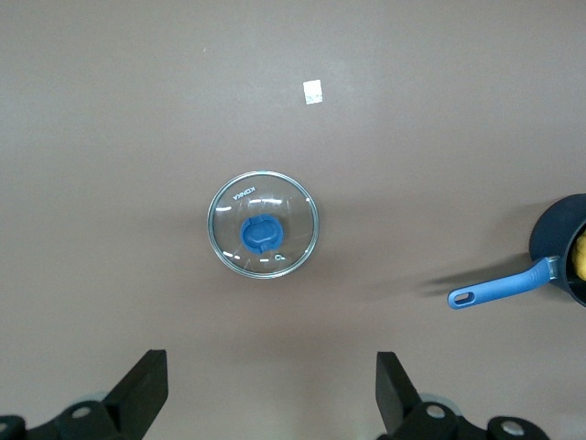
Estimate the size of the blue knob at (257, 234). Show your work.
Actual size ≈ 6.1 cm
Opposite edges: (241, 239), (282, 227)
Apparent size = √((282 − 241)² + (239 − 227)²) = 43 px
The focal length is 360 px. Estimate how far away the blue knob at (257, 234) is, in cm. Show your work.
Depth = focal length × actual size / apparent size = 360 × 6.1 / 43 = 51.1 cm
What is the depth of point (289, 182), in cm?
54.0
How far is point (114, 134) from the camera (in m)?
0.518
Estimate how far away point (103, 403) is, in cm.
11.2
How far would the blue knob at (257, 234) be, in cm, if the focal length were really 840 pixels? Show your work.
Depth = focal length × actual size / apparent size = 840 × 6.1 / 43 = 119.2 cm
